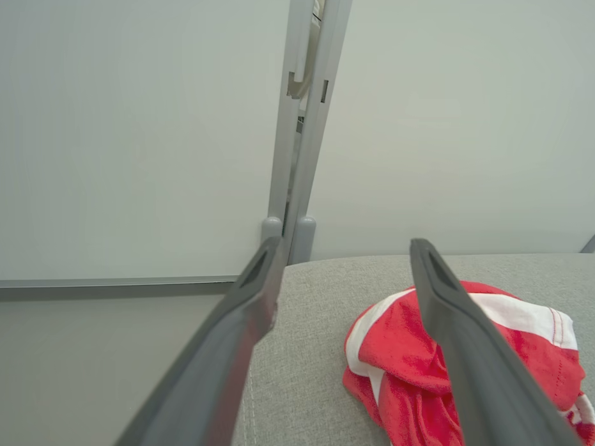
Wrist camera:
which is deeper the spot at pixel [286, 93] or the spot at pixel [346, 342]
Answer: spot at pixel [286, 93]
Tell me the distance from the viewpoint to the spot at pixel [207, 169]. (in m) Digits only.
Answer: 0.556
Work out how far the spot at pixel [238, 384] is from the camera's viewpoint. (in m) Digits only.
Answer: 0.075
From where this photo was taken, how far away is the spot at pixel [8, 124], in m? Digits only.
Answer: 0.468
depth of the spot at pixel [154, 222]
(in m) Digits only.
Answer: 0.601
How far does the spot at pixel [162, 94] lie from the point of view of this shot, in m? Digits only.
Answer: 0.477
